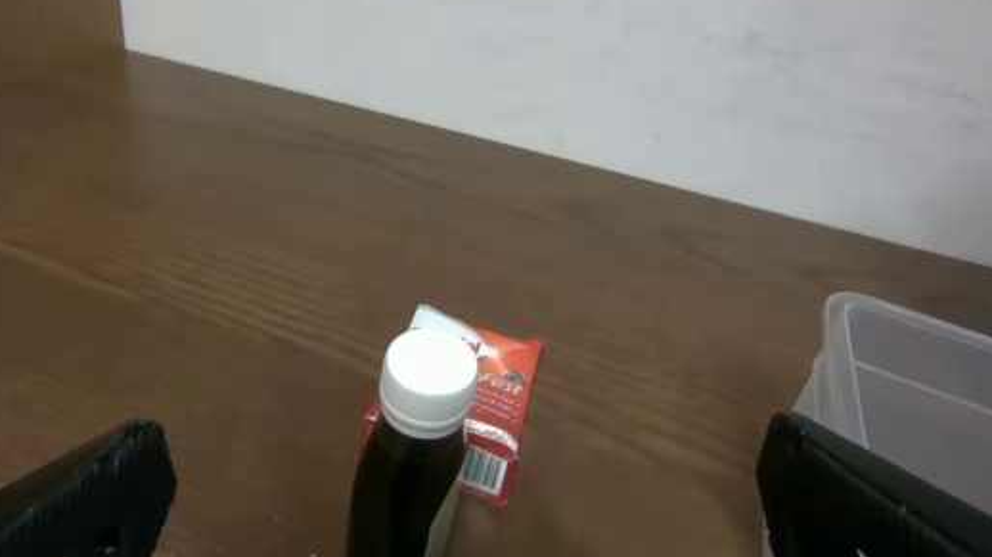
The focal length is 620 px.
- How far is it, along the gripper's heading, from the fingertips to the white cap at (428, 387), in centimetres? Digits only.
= 7
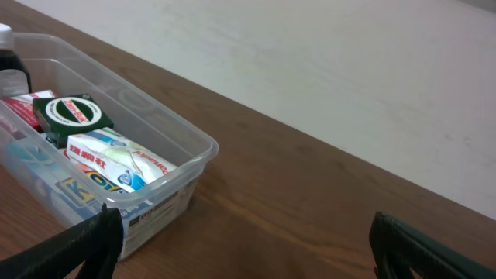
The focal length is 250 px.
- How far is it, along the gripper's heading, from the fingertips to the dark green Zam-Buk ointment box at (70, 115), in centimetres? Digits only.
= 20
